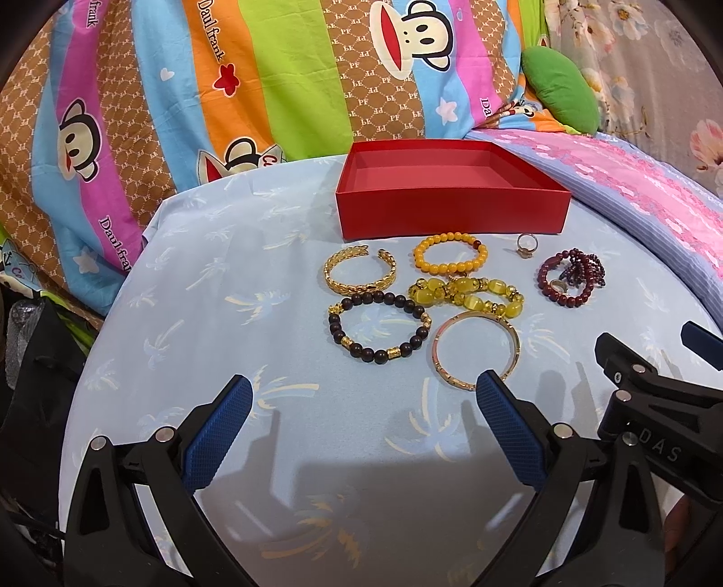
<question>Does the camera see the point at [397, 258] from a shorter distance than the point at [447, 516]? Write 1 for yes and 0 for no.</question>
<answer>0</answer>
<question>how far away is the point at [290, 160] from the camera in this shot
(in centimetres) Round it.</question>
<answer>46</answer>
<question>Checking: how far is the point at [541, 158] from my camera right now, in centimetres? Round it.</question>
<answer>35</answer>
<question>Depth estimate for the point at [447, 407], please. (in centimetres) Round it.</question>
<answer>13</answer>
